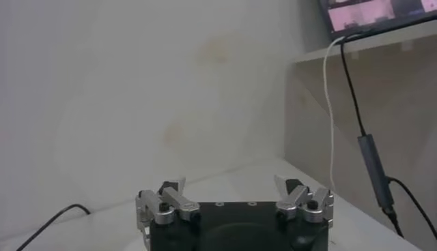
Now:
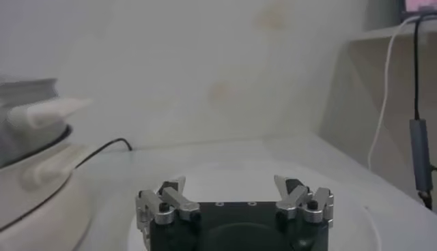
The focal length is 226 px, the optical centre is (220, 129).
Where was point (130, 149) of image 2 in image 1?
[88, 213]
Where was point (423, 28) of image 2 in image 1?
[348, 49]
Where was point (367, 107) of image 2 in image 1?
[323, 122]
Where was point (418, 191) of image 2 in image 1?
[382, 208]
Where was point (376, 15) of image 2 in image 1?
[311, 37]
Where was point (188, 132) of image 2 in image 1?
[149, 182]
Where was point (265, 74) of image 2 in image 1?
[217, 109]
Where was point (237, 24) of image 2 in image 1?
[179, 65]
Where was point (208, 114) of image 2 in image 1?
[167, 159]
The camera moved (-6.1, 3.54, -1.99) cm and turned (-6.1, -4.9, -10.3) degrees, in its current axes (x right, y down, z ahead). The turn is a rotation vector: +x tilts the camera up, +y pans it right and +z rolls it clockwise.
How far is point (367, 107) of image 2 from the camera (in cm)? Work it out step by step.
Same point in image 1: (323, 122)
Lens distortion: small
With the camera's turn undone = (323, 122) rotated by (6.1, 4.9, 10.3) degrees = (350, 118)
Parallax in x = 350 − 367 = -17 px
Pixels from centre = 350 − 220 = 130 px
Depth = (focal length × move right − pixels from centre × move ahead) / parallax = (226 × (-6.1) − 130 × (-1.99)) / (-17) = (-1378.6 − (-258.7)) / (-17) = -1119.9 / (-17) = 65.9 cm
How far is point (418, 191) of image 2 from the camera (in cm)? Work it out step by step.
Same point in image 1: (382, 208)
Lens distortion: small
With the camera's turn undone = (382, 208) rotated by (6.1, 4.9, 10.3) degrees = (390, 216)
Parallax in x = 390 − 418 = -28 px
Pixels from centre = 390 − 220 = 170 px
Depth = (focal length × move right − pixels from centre × move ahead) / parallax = (226 × (-6.1) − 170 × (-1.99)) / (-28) = (-1378.6 − (-338.3)) / (-28) = -1040.3 / (-28) = 37.2 cm
